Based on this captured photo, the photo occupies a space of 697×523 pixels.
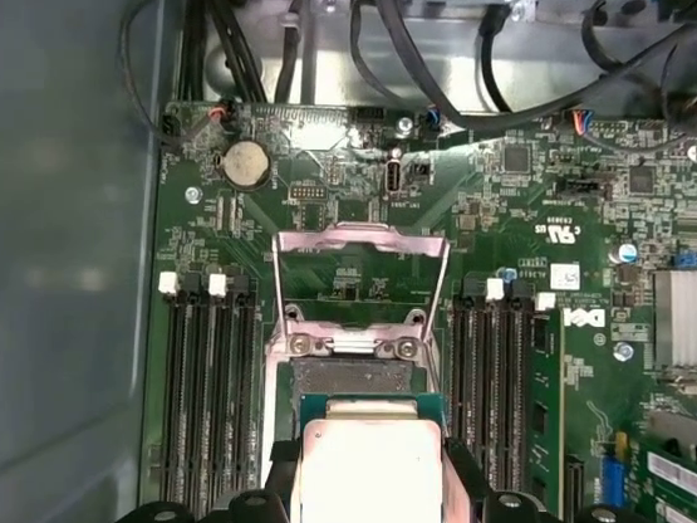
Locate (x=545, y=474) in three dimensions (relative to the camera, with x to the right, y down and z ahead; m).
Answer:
(0.078, 0.084, 0.198)

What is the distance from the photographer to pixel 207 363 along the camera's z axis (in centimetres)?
21.6

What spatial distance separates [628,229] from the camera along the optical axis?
22.6 cm

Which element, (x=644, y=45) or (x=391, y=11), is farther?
(x=644, y=45)

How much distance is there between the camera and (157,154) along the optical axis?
222 millimetres

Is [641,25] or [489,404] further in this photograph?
[641,25]

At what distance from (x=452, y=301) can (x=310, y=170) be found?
8.6cm

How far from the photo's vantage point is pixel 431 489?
5.95 inches

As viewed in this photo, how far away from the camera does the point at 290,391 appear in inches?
8.52

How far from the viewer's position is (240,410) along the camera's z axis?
0.215 meters

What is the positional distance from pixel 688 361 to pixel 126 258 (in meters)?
0.239

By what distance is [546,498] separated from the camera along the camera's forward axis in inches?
7.72

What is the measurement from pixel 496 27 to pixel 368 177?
0.327ft

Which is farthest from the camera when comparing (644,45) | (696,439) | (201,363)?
(644,45)

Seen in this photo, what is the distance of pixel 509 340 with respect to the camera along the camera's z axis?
21.7cm

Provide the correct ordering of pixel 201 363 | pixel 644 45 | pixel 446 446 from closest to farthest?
1. pixel 446 446
2. pixel 201 363
3. pixel 644 45

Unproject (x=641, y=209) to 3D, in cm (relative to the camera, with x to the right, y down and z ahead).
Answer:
(13.4, -2.4, 22.7)

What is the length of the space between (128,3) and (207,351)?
0.144 metres

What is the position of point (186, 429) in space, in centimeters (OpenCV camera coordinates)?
(-6.9, 7.2, 21.3)

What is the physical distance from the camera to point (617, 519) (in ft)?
0.338

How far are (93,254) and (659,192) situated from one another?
0.789 ft

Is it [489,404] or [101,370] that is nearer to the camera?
[101,370]

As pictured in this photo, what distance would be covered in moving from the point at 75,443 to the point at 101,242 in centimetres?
6.9
